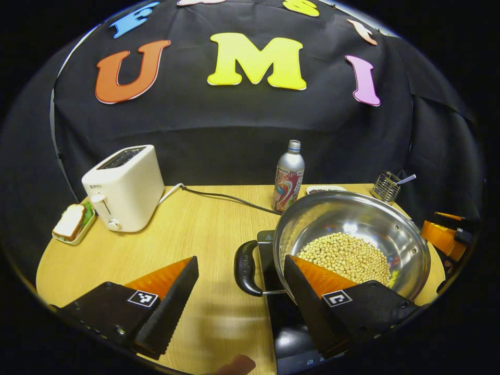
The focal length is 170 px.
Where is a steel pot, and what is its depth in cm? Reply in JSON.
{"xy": [326, 212], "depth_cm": 25.8}
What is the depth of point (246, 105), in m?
0.484
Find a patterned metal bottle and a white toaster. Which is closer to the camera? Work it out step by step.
Patterned metal bottle: pixel (291, 162), depth: about 31.9 cm
White toaster: pixel (122, 183), depth: about 24.8 cm
Compare the depths: 24.8 < 31.9
Closer to the camera: white toaster
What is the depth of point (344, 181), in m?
0.649
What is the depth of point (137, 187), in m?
0.300
